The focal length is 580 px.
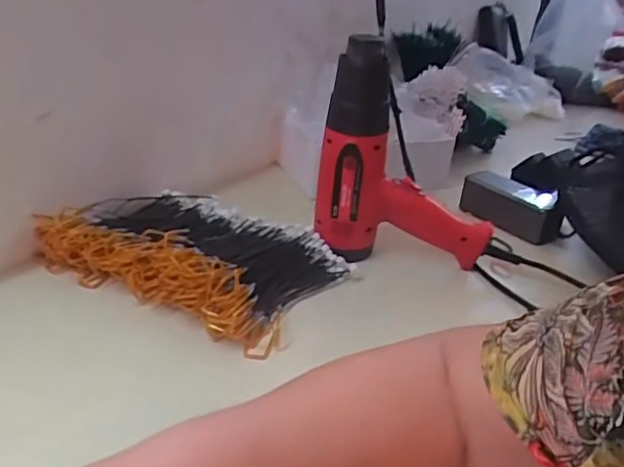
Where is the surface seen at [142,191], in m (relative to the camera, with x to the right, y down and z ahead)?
(-0.268, -0.067, 0.915)

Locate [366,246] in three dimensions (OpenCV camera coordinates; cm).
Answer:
(6.2, 1.4, 66.1)

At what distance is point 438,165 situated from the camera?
884 millimetres

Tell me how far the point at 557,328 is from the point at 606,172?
0.541 metres

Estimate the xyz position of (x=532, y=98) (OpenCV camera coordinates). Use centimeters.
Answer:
(46.4, -28.4, 121.6)

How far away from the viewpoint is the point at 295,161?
0.848 m

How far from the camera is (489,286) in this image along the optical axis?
0.628 m

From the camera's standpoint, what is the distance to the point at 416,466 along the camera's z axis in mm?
311

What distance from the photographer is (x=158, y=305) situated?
1.801 ft

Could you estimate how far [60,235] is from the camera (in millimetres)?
572

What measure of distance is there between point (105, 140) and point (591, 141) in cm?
87.9

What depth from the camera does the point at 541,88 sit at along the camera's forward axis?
1.232m

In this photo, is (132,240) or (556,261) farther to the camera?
(556,261)

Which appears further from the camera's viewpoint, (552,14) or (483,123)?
(552,14)

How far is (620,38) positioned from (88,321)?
2.002 metres

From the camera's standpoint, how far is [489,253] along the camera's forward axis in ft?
2.135

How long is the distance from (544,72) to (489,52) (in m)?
0.149

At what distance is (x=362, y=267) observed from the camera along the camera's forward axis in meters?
0.641

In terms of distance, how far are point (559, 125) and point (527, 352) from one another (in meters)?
1.027

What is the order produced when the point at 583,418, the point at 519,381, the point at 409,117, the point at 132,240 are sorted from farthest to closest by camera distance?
the point at 409,117 → the point at 132,240 → the point at 519,381 → the point at 583,418

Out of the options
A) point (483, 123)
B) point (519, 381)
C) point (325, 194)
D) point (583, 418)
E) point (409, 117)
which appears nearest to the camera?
point (583, 418)

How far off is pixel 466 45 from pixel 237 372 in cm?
88.7

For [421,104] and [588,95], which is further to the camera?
[588,95]
